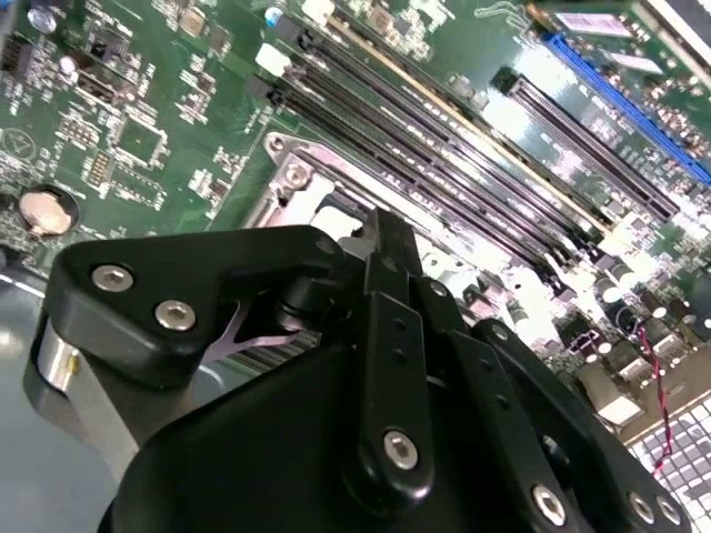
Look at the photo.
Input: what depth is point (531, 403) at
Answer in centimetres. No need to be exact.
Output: 11 cm
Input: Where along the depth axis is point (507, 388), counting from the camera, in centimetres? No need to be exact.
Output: 9 cm
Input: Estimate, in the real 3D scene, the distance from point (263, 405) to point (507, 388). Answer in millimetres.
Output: 51 mm
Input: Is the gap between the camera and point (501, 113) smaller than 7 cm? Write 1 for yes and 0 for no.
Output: 0
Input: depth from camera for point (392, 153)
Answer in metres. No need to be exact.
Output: 0.17 m
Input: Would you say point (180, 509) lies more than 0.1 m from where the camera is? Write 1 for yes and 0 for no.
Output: 0
